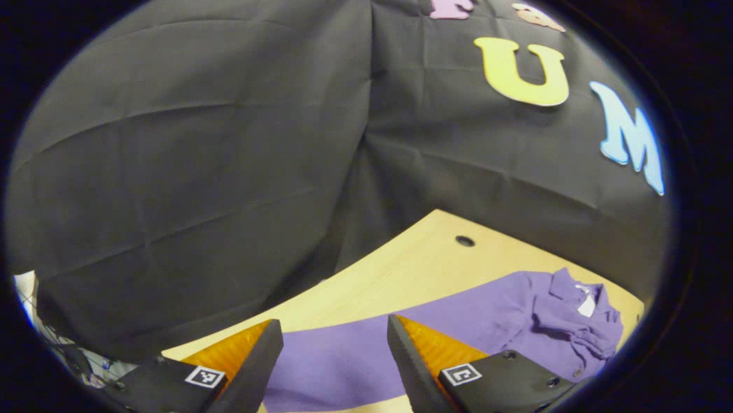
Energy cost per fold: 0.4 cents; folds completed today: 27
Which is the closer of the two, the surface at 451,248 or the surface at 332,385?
The surface at 332,385.
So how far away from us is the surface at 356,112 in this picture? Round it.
0.83 meters.
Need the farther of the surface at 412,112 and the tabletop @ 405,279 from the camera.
The surface at 412,112.
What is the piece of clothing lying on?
The piece of clothing is lying on the table.
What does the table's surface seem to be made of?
Wood or wood-look laminate
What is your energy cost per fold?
The energy cost per fold is 0.4 cents.
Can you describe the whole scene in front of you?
A purple collared garment is spread out on a light wood-coloured table, with your two gripper fingers reaching in from the bottom. Behind the table hangs a dark cloth backdrop with colourful letters on it, including a yellow U and a blue M.
